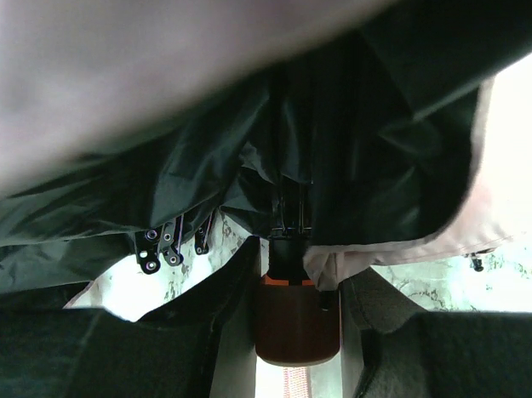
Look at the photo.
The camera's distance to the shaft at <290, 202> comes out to 109 mm.
